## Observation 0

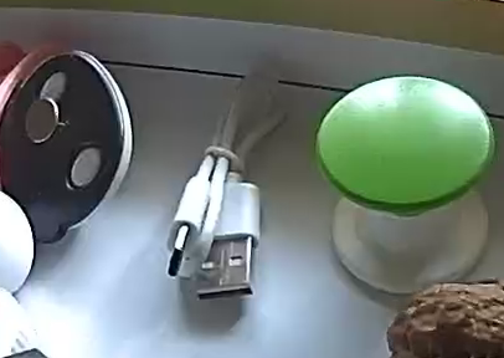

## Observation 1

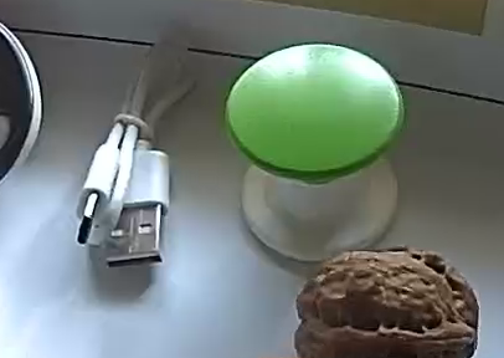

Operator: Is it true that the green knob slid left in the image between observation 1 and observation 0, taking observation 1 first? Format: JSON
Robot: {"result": "no"}
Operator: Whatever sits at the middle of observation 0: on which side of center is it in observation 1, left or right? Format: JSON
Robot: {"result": "left"}
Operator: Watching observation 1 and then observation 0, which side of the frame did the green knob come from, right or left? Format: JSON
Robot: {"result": "left"}
